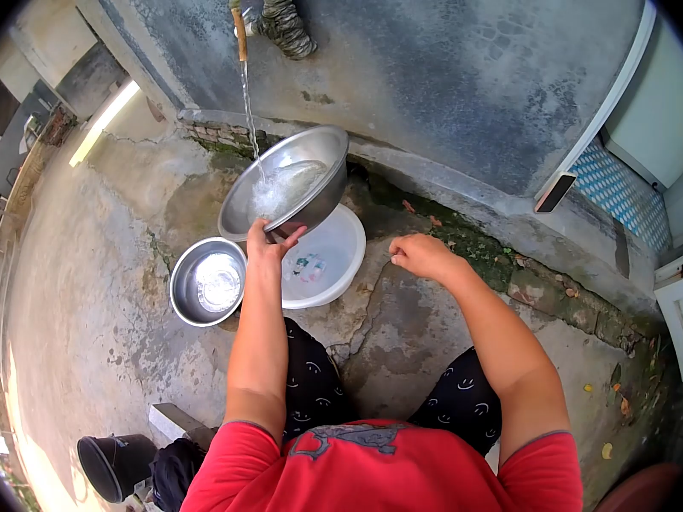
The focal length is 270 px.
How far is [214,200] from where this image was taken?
1.157 metres

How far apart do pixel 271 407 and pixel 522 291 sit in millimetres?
856

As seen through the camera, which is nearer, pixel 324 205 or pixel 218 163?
pixel 324 205

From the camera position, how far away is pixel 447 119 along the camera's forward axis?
22.67 inches

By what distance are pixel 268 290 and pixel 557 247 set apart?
2.846 ft

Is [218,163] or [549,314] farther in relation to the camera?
[218,163]

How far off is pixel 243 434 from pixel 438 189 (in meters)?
0.810

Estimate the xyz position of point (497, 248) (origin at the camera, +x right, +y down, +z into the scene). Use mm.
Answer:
(549, -28, 816)

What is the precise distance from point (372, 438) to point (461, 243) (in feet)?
2.409

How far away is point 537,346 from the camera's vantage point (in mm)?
264

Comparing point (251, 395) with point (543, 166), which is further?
point (543, 166)

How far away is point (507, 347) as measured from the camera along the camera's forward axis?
0.283 m

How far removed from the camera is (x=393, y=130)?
72.4cm

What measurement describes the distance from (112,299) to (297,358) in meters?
1.387

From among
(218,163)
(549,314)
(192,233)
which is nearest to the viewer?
(549,314)

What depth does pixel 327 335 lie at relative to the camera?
85.5cm

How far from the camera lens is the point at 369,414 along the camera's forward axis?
0.731 metres

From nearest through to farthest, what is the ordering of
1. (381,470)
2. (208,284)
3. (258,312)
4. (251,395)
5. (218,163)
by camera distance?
(381,470), (251,395), (258,312), (208,284), (218,163)

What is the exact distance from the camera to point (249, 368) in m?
0.335

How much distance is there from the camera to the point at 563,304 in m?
0.708

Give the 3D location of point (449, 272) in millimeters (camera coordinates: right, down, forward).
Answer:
(160, 25, 370)

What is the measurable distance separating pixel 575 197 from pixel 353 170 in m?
0.860

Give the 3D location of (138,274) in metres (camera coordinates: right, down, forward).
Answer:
(-1.076, 0.096, 1.093)
